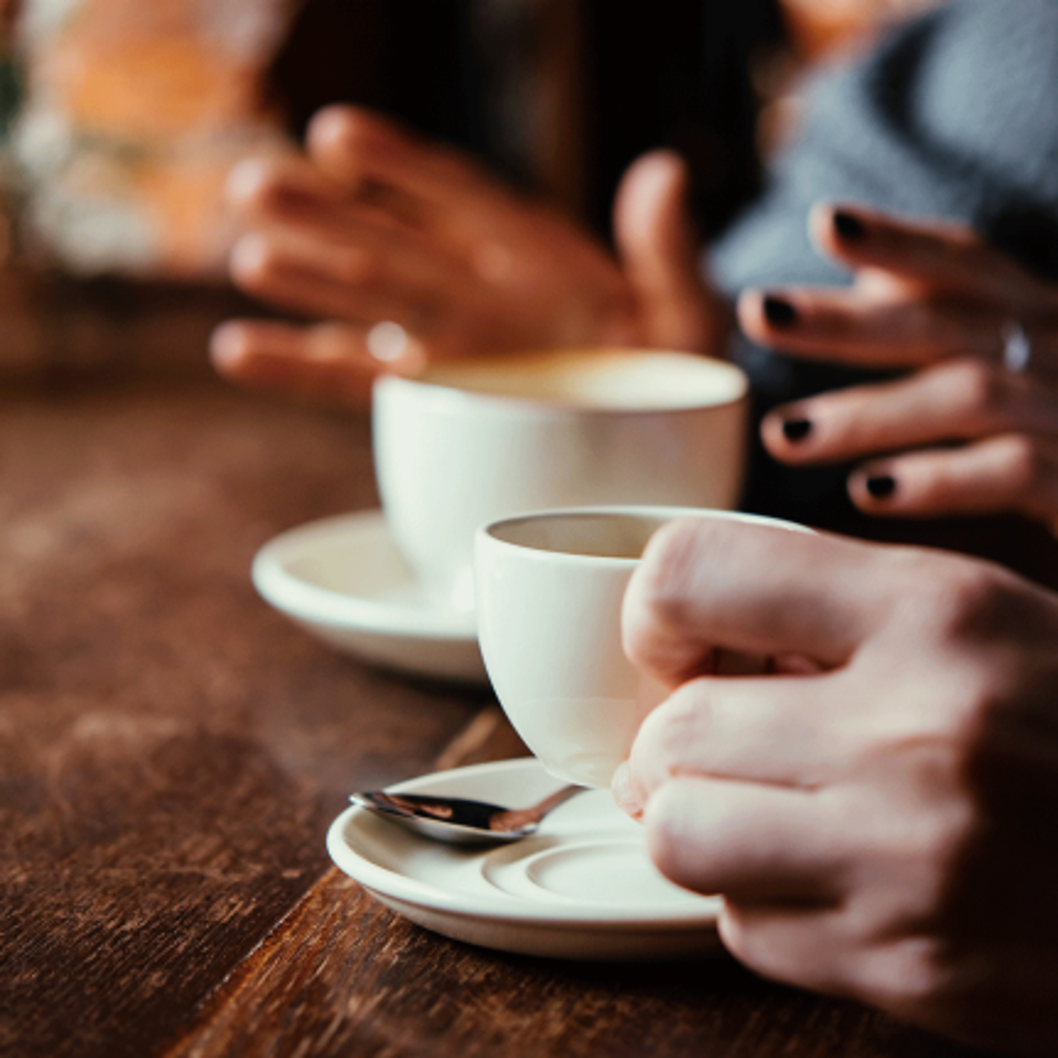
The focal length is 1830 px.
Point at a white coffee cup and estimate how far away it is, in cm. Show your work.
Position in the image: (551, 443)
Edges: (379, 477), (742, 408)
Span in the image = √((742 - 379)² + (477 - 408)²) = 369 px
Real span ≈ 9.2 cm
Depth = focal length × real span / span in the image = 1830 × 9.2 / 369 = 45.6 cm
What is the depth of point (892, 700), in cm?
28.4
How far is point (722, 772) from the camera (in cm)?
29.4
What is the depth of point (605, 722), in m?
0.330
